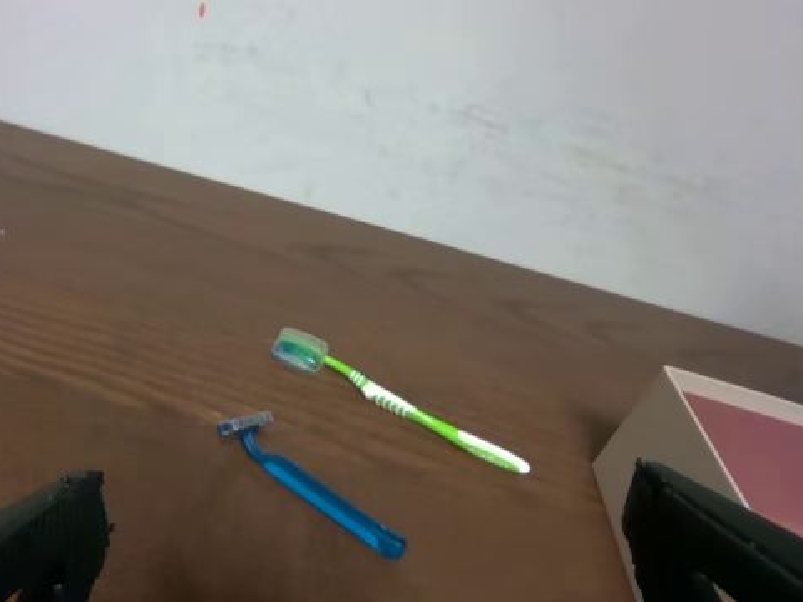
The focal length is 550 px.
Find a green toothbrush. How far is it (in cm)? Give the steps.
Pixel: (301, 350)
Opposite edges: (278, 340), (530, 465)
Apparent span = √((530 − 278)² + (465 − 340)²) = 281 px
True span ≈ 18.4 cm
Distance from the camera = focal length × true span ÷ apparent span = 550 × 18.4 ÷ 281 = 36.0 cm
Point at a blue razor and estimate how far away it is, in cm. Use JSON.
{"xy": [368, 529], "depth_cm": 27.8}
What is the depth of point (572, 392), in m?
0.446
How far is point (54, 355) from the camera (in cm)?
32.7
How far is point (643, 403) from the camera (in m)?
0.339
